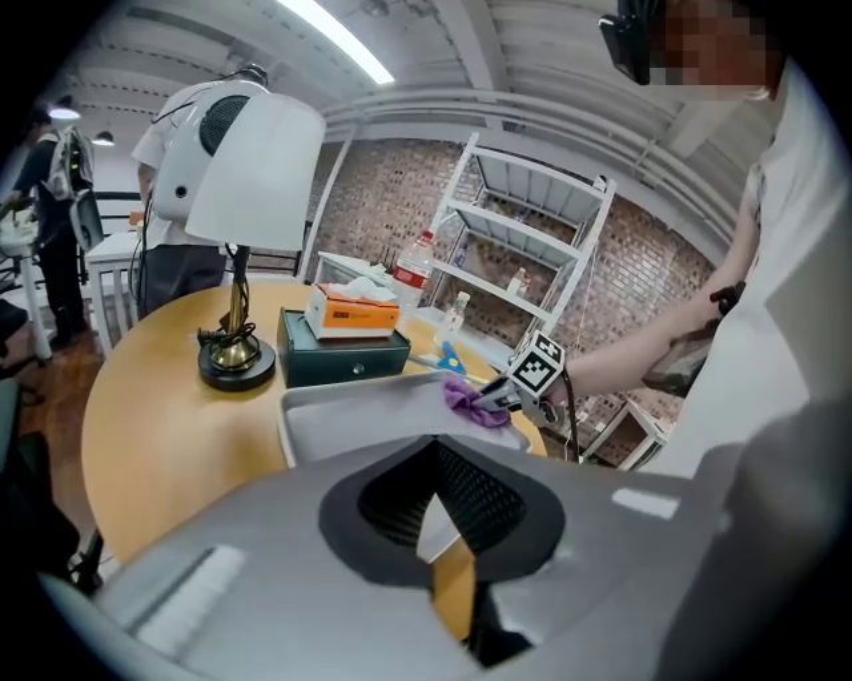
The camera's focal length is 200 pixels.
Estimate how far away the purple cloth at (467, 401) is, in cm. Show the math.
True size: about 14.8 cm
Endpoints: (443, 384), (501, 426)
Apparent size = sqrt((501 - 443)^2 + (426 - 384)^2) = 72 px
Depth = focal length * true size / apparent size = 200 * 14.8 / 72 = 41.1 cm
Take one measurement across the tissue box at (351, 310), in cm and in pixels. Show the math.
True size: about 9.6 cm
Endpoints: (351, 283), (352, 337)
Apparent size = sqrt((352 - 351)^2 + (337 - 283)^2) = 54 px
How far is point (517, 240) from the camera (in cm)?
131.4
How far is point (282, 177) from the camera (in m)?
0.155
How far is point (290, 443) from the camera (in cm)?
18.0
